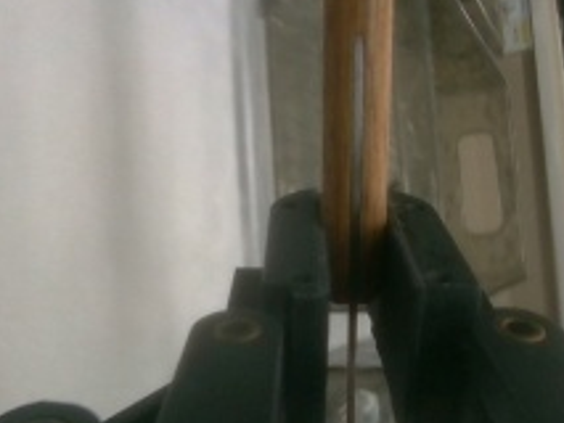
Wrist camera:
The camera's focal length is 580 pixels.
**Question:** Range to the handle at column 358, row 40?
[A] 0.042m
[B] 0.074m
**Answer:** B

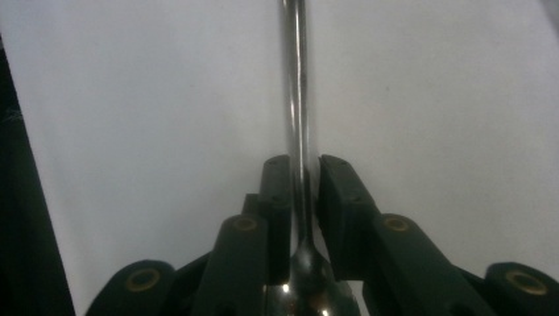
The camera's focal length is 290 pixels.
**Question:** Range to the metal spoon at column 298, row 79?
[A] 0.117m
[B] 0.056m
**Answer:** A

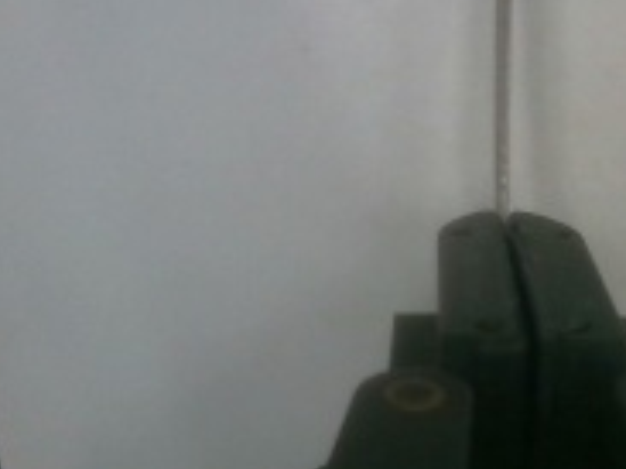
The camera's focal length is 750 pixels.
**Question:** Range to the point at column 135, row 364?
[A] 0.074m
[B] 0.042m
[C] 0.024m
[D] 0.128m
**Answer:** D

